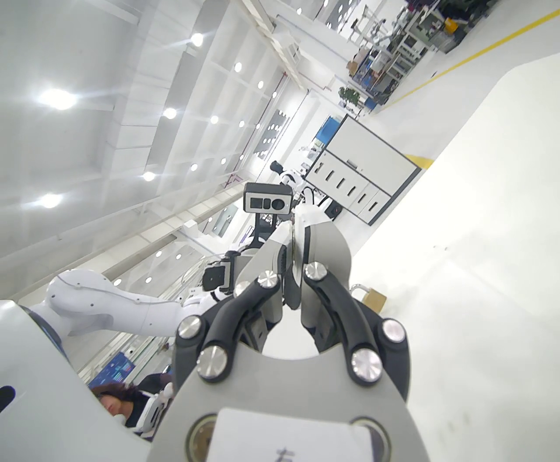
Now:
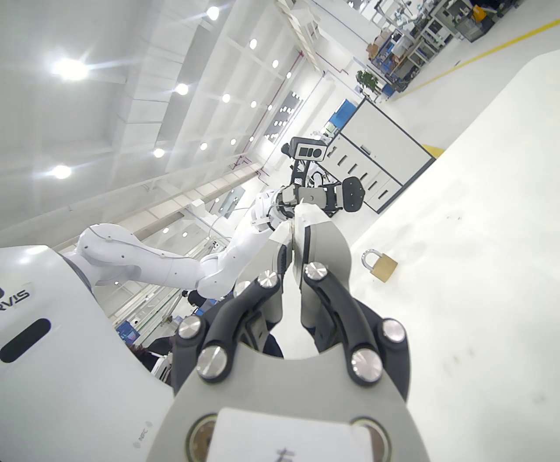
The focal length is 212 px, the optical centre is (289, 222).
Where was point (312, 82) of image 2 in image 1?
[297, 100]
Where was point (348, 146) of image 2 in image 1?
[335, 162]
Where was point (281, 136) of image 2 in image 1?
[271, 153]
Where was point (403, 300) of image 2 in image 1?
hidden
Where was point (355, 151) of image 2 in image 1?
[342, 166]
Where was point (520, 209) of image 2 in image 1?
[507, 242]
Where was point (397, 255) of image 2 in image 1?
[386, 288]
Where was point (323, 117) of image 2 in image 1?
[309, 134]
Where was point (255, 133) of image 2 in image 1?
[245, 151]
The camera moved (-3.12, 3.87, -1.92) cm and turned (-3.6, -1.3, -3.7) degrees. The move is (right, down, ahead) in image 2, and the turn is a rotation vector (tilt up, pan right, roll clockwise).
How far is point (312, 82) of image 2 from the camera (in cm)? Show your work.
Same point in image 1: (297, 100)
Lens distortion: small
Without the rotation = (297, 100) rotated by (3.6, 1.3, 3.7) degrees = (311, 82)
Parallax in x = 311 − 312 = -1 px, too small to triangulate
Depth ≈ 600.1 cm
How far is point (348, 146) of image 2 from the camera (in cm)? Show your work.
Same point in image 1: (335, 162)
Lens distortion: small
Without the rotation = (335, 162) rotated by (3.6, 1.3, 3.7) degrees = (345, 150)
Parallax in y = 150 − 146 = 4 px, too small to triangulate
Depth ≈ 227.0 cm
